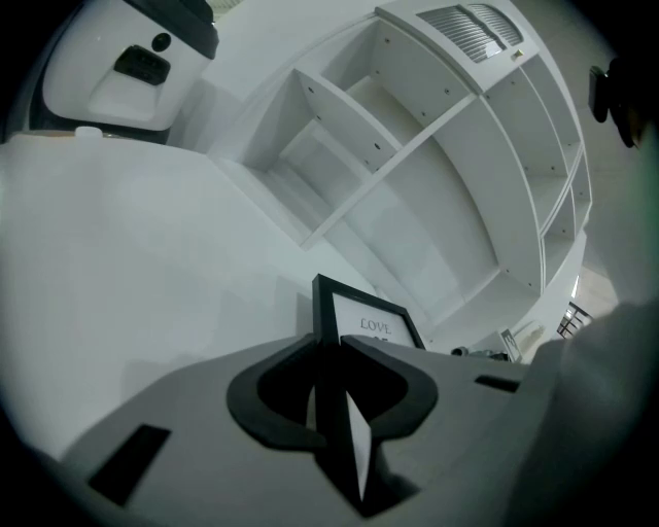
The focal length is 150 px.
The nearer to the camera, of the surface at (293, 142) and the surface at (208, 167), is the surface at (208, 167).
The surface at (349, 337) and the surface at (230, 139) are 39 cm apart.
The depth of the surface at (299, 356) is 9 cm.
